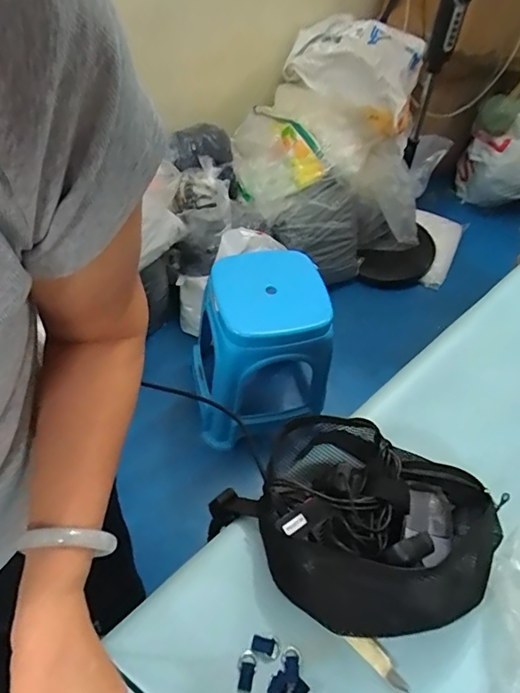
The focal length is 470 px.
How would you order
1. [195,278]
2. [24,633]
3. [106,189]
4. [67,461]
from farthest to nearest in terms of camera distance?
1. [195,278]
2. [67,461]
3. [24,633]
4. [106,189]

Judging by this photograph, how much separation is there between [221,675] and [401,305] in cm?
138.4

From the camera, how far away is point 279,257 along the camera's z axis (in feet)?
3.82

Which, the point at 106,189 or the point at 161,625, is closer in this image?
the point at 106,189

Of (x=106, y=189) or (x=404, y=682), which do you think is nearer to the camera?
(x=106, y=189)

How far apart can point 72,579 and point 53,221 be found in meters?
0.23

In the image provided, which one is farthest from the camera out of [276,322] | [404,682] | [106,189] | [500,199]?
[500,199]

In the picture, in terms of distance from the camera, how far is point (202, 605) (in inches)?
19.00

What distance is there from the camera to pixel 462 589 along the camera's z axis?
1.547ft

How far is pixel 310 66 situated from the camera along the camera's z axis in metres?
1.39

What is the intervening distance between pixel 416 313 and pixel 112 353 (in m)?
1.42

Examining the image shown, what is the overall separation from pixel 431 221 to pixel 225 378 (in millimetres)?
1148

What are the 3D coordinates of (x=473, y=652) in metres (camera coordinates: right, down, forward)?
(0.213, 0.306, 0.473)

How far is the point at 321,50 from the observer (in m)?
1.40

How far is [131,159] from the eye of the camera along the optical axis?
0.794 ft

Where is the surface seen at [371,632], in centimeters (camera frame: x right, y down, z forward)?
(11.1, 28.4, 47.3)

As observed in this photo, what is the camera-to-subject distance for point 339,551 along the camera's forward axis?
17.40 inches

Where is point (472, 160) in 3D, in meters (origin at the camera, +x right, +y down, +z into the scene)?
(0.810, -0.707, 1.805)

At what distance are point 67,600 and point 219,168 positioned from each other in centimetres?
137.8

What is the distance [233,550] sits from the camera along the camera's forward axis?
20.36 inches

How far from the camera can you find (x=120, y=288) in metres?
0.32

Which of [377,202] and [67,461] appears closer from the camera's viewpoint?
[67,461]

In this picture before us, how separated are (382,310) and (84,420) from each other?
142.4 centimetres
